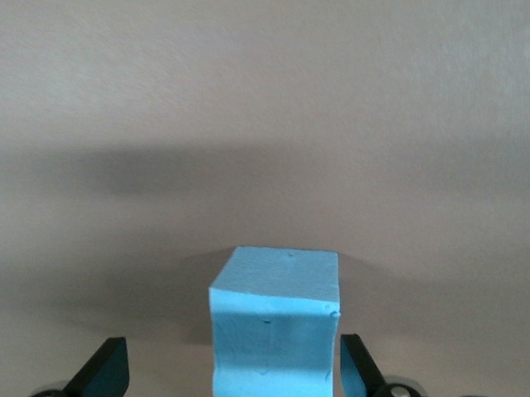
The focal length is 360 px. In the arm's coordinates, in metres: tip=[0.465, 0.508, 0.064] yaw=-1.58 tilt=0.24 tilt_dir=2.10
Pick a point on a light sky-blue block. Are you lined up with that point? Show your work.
Light sky-blue block: pixel (276, 339)
Spot straight below the gripper: (235, 344)
Offset right in the image ≈ 0.019 m
Offset up in the image ≈ 0.005 m
Image right, in the arm's axes = (cos(yaw), sin(yaw)) = (cos(-1.58), sin(-1.58)) = (-0.009, -1.000)
Image up, in the arm's axes = (-sin(yaw), cos(yaw)) = (1.000, -0.009)
Move = offset right * image right + offset up * image up = 0.019 * (-0.009, -1.000) + 0.005 * (1.000, -0.009) = (0.005, -0.019) m
New position = tip + move = (0.465, 0.508) + (0.005, -0.019) = (0.470, 0.489) m
Length of the move = sqrt(0.005^2 + (-0.019)^2) = 0.01965 m
Lined up (within 0.02 m)? 0.01965 < 0.02, so yes
